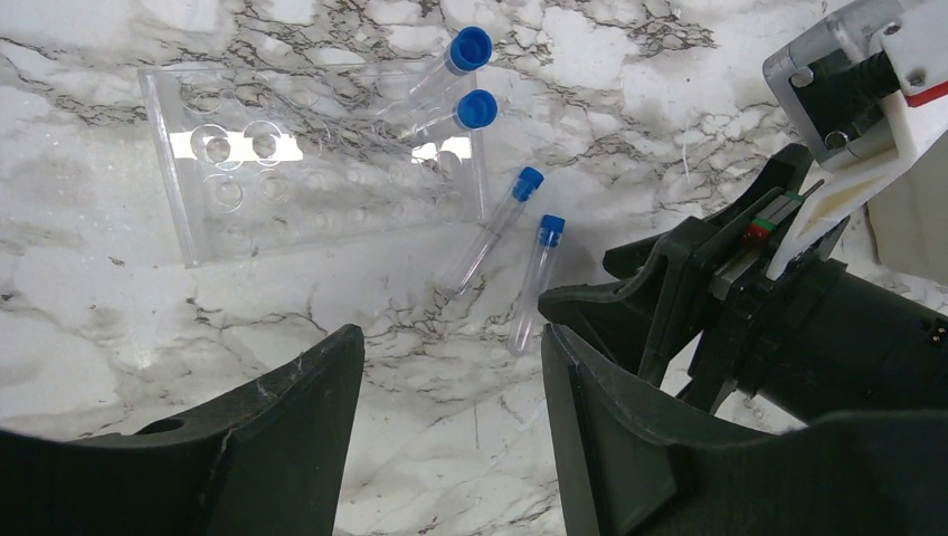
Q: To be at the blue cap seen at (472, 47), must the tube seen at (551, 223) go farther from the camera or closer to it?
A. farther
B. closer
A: B
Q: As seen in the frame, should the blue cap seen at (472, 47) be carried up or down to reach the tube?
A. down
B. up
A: A
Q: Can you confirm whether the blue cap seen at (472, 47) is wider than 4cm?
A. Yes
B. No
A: B
